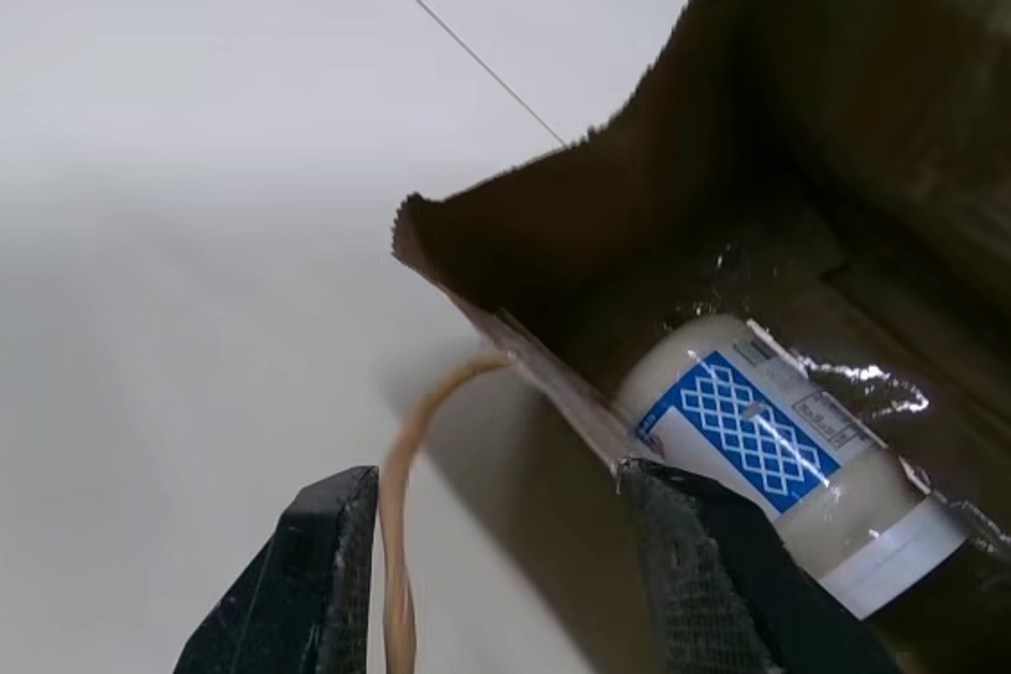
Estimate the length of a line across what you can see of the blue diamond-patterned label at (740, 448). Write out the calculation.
Actual size ≈ 3.9 cm
Endpoints: (673, 387), (798, 501)
Apparent size = √((798 - 673)² + (501 - 387)²) = 169 px
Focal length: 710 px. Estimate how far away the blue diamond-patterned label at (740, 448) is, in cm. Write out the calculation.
Distance = focal length × actual size / apparent size = 710 × 3.9 / 169 = 16.4 cm
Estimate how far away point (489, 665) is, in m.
0.17
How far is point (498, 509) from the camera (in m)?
0.20
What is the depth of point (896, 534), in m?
0.15
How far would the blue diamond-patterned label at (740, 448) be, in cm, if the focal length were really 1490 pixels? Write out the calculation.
Distance = focal length × actual size / apparent size = 1490 × 3.9 / 169 = 34.4 cm
